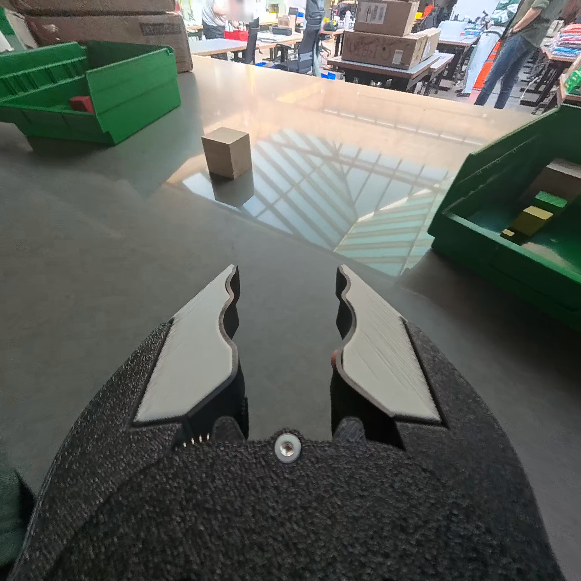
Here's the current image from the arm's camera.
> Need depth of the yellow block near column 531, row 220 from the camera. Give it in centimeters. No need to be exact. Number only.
29
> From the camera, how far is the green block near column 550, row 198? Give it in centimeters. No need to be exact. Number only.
30
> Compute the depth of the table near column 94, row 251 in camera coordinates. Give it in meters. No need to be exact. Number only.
0.27
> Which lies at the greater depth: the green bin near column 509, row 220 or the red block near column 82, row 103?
red block
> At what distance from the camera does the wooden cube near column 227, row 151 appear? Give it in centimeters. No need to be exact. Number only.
35
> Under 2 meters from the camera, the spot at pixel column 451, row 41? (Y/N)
N.
